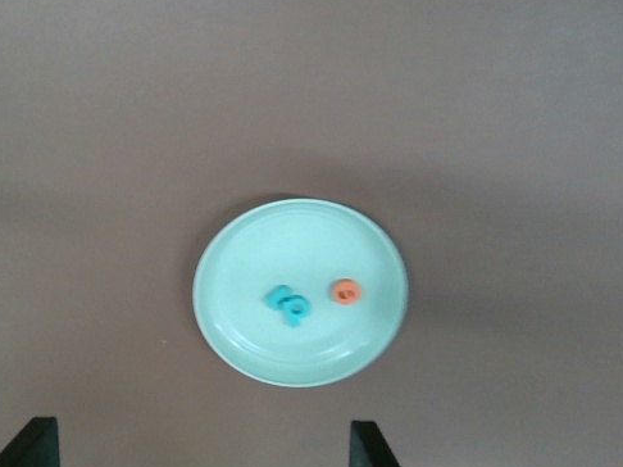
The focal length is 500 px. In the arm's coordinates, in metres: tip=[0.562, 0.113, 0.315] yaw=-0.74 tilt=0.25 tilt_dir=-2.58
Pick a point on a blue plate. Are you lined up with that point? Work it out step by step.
Blue plate: pixel (303, 245)
Where the gripper would land: (248, 196)
Gap right in the picture ≈ 0.052 m
Gap up in the picture ≈ -0.046 m
Picture right, in the arm's axes = (cos(yaw), sin(yaw)) = (cos(-0.74), sin(-0.74)) = (0.738, -0.674)
Picture up, in the arm's axes = (-sin(yaw), cos(yaw)) = (0.674, 0.738)
Move = gap right × picture right + gap up × picture up = 0.052 × (0.738, -0.674) + (-0.046) × (0.674, 0.738) = (0.007, -0.069) m
New position = tip + move = (0.562, 0.113) + (0.007, -0.069) = (0.569, 0.044) m
Distance to move = √(0.007² + (-0.069)²) = 0.069 m
Lined up (within 0.02 m)? 0.069 ≥ 0.02, so no
